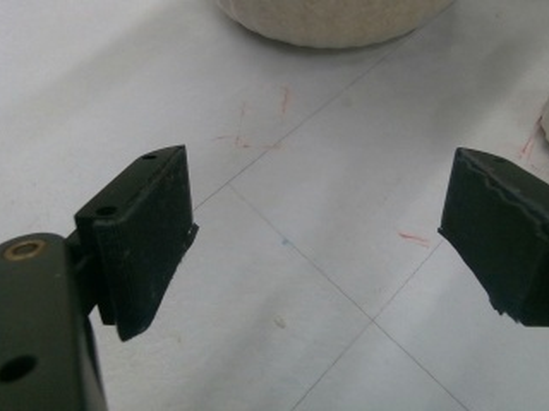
Query: Is point [141, 250] nearer the camera than point [309, 379], or is it the reverse? Tell me briefly.
Result: Point [141, 250] is in front.
Query: What distance is point [506, 208] from the camera at? Use cm. Tell me briefly.
Result: It's 8.1 cm away.
Query: What depth does the camera see point [208, 372] at? Use cm. Tell me briefly.
Result: Somewhere near 14.4 cm.
Query: Estimate the distance between the camera and point [0, 374]. Use cm. Tell me briefly.
Result: The camera is 5.1 cm from point [0, 374].
